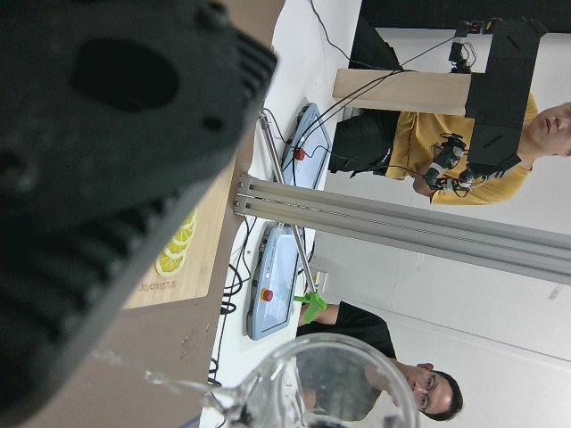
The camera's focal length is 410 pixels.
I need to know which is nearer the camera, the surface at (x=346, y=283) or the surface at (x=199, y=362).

The surface at (x=199, y=362).

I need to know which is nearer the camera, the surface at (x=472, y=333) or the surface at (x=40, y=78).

The surface at (x=40, y=78).

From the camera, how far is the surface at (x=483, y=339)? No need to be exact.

2.3 m.

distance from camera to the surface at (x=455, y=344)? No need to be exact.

2.3 m.

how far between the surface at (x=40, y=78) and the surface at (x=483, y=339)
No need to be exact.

2.6 m.

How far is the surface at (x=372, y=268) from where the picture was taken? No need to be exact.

2.5 m.

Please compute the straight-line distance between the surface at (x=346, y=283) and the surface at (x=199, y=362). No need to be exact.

2.0 m.

